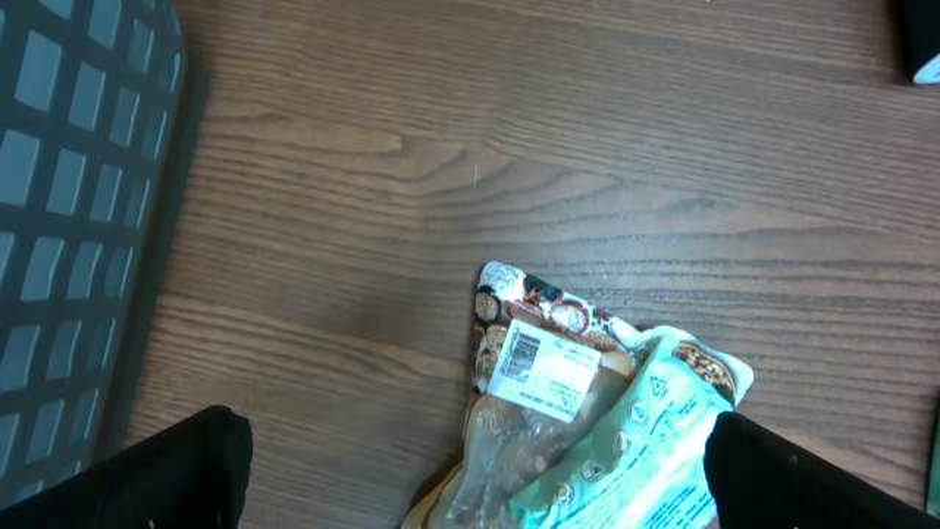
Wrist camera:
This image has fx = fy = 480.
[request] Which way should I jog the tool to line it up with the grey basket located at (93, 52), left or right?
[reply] From what I can see, left.
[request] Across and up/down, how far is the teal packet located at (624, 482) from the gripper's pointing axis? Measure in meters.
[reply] Move 0.072 meters to the right and 0.116 meters down.
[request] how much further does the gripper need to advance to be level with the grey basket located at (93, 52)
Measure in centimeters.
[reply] Around 13.6 centimeters forward.
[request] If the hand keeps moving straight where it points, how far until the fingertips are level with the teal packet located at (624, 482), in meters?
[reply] Around 0.084 meters to go.
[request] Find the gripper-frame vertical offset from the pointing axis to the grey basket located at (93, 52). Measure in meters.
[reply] For the arm to point straight at the grey basket located at (93, 52), its up/down shift in gripper coordinates is 0.066 meters up.
